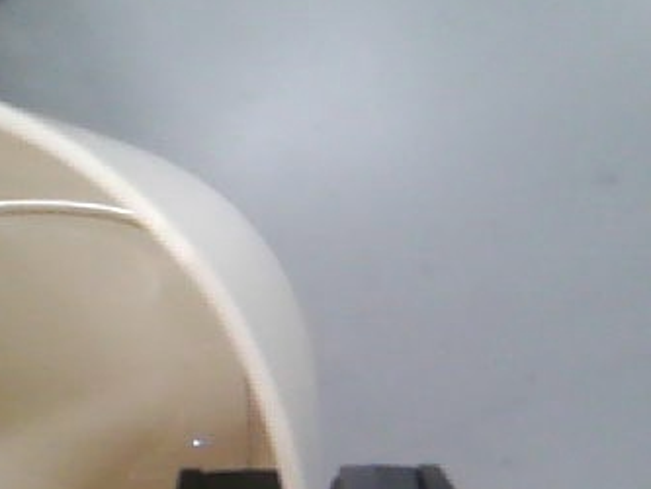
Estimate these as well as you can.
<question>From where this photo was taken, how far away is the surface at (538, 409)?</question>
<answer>Around 112.2 cm</answer>
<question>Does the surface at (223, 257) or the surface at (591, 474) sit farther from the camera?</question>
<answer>The surface at (591, 474)</answer>
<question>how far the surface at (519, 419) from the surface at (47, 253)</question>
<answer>Around 99.9 cm</answer>
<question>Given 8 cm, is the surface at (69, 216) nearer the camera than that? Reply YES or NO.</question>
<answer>NO</answer>
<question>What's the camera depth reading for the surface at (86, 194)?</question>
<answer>Around 17.3 cm</answer>
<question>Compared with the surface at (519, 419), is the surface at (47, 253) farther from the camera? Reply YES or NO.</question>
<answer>NO</answer>
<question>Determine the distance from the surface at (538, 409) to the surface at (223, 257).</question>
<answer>Around 105.3 cm</answer>
